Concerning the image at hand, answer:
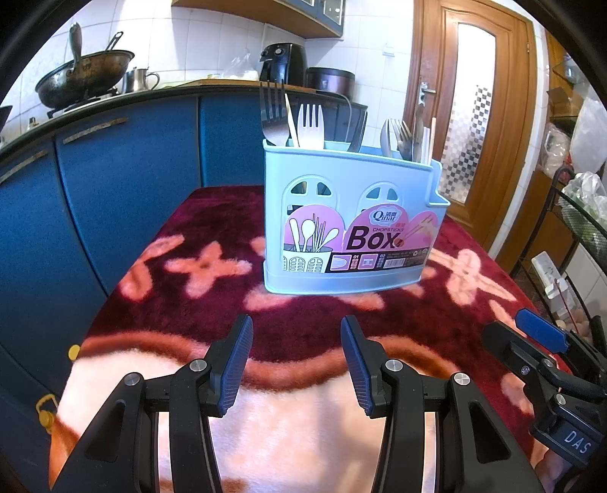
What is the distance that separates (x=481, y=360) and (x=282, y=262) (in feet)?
0.728

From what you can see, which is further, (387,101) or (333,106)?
(387,101)

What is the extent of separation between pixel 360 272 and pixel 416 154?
0.493 feet

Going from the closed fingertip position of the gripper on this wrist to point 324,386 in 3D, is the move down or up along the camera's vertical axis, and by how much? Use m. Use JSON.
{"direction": "down", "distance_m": 0.056}

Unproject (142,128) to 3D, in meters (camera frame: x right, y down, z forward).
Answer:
(-0.357, -0.298, 0.382)

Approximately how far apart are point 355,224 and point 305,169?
2.41 inches

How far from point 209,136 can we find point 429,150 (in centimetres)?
57.1

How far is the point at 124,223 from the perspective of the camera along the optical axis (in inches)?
17.74

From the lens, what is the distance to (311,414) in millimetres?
132

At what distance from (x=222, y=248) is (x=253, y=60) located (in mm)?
1065

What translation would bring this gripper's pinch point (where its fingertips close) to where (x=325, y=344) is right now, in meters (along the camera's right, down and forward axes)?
(0.022, 0.034, 0.050)

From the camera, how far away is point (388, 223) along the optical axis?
0.193 m

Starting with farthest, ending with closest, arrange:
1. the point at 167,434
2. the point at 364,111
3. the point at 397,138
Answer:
the point at 364,111, the point at 397,138, the point at 167,434

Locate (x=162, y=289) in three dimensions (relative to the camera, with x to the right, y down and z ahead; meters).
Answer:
(-0.143, 0.031, 0.215)

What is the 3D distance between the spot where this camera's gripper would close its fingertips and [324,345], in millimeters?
64

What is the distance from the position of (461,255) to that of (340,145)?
273 millimetres

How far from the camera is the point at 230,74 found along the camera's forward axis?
757 mm

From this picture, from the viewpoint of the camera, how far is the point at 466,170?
3.786ft

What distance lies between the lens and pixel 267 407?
0.134 m

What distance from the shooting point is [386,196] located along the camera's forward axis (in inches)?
7.19

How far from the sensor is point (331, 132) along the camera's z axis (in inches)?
44.12

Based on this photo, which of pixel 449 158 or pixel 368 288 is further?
pixel 449 158

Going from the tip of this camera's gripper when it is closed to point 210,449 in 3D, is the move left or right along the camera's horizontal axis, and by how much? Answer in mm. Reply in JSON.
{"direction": "left", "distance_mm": 25}

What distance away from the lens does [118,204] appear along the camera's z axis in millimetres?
416

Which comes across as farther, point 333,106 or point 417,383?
point 333,106

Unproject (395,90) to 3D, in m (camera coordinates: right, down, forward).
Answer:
(0.627, -1.099, 1.131)

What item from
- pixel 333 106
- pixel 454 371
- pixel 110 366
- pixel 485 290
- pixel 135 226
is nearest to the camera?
pixel 110 366
